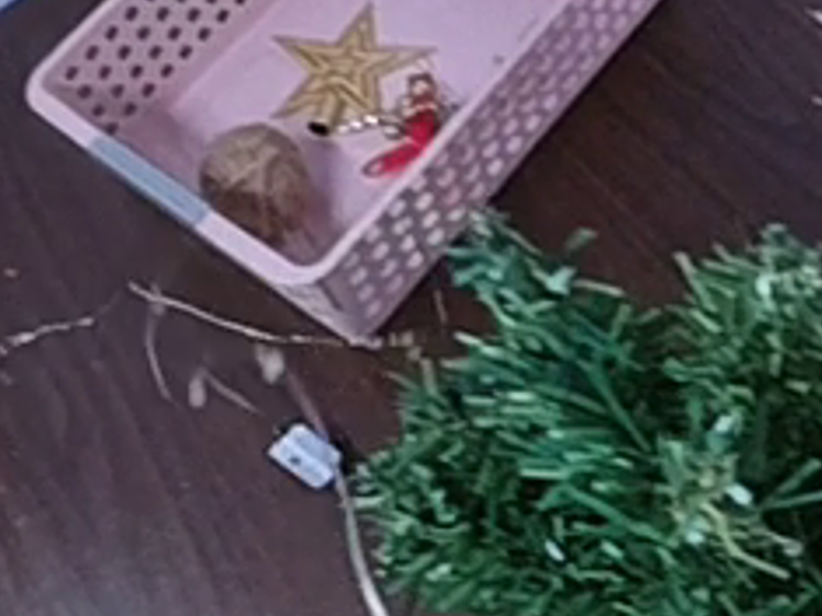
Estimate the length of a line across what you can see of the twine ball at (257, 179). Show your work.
Actual span ≈ 5.9 cm
Edges: (217, 139), (304, 225)
Apparent span = √((304 - 217)² + (225 - 139)²) = 122 px
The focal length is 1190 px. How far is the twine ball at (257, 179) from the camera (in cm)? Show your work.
Depth = focal length × actual span / apparent span = 1190 × 5.9 / 122 = 57.5 cm
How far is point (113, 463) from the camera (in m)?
0.534
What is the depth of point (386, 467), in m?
0.272
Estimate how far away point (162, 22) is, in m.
0.608
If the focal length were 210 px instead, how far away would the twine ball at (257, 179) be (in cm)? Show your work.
Depth = focal length × actual span / apparent span = 210 × 5.9 / 122 = 10.2 cm
